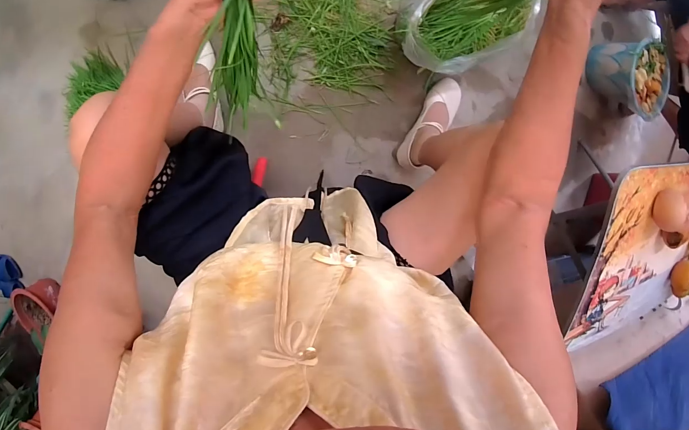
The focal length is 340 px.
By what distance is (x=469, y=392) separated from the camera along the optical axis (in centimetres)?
20.3

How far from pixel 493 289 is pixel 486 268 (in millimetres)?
31

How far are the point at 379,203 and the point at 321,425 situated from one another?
446 millimetres

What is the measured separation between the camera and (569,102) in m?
0.272

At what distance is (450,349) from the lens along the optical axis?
0.238m

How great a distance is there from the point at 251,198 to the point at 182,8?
31.9 cm

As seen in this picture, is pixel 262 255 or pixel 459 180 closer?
pixel 262 255

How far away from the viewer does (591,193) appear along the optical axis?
1.036m

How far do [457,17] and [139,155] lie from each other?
2.226 feet

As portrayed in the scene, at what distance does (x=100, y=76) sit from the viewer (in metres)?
0.630

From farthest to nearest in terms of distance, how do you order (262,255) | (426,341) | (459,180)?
(459,180) > (262,255) > (426,341)

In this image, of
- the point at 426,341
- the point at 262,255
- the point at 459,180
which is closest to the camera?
the point at 426,341

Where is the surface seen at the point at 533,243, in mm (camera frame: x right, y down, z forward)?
(178, 31, 289)

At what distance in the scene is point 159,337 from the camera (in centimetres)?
20.9

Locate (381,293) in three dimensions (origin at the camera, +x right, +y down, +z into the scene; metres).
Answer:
(0.032, 0.069, 0.293)

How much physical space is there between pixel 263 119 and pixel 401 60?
1.202ft

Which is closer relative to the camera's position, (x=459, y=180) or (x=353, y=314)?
(x=353, y=314)

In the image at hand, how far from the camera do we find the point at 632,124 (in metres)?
0.885

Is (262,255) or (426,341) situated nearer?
(426,341)

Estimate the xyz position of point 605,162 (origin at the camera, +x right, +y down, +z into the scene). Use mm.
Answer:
(921, -153, 940)

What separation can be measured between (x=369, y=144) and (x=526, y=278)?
0.637m

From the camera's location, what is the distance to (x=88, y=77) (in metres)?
0.619

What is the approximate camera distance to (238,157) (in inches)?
21.19
